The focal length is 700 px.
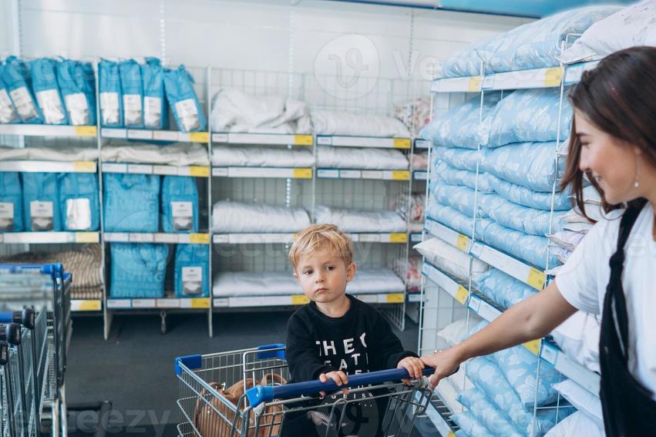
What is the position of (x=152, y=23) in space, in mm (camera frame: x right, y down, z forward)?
(-1280, -1431, 5479)

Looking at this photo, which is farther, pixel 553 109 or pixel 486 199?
pixel 486 199

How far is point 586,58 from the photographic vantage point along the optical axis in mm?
2094

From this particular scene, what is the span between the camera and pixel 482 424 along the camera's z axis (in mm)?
2777

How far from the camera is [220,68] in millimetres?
5581

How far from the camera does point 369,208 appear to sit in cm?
579

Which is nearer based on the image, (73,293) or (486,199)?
(486,199)

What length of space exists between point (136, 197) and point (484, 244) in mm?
2920

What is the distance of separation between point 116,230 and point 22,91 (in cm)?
104

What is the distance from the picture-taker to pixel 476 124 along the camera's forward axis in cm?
303

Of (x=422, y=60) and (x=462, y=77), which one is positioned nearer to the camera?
(x=462, y=77)

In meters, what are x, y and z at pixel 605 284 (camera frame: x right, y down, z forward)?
(0.53, 0.13, 1.30)

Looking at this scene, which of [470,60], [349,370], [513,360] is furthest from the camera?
[470,60]

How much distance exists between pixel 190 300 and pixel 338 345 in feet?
10.6

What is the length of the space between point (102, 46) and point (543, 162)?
405 cm

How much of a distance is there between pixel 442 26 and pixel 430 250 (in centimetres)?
303

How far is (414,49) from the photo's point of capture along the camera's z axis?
5794 mm

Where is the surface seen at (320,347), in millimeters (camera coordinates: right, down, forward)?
(-20, 374, 2027)

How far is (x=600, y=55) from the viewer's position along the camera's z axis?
6.74ft

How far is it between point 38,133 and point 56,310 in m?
2.46

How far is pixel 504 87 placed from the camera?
263cm

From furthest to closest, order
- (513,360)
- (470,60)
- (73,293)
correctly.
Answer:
(73,293) → (470,60) → (513,360)

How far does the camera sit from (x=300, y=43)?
567 cm
